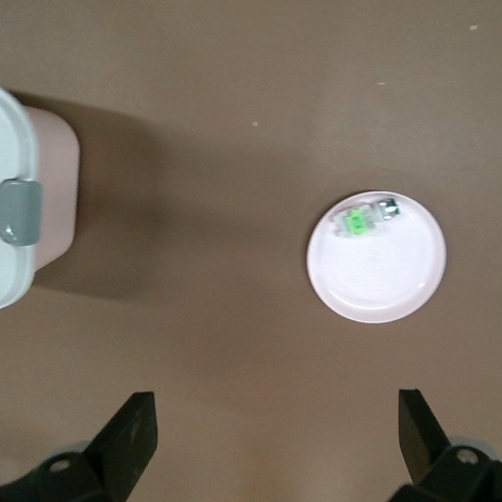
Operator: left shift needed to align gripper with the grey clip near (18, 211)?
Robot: Yes
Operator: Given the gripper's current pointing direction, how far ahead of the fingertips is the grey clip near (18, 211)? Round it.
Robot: Approximately 25 centimetres
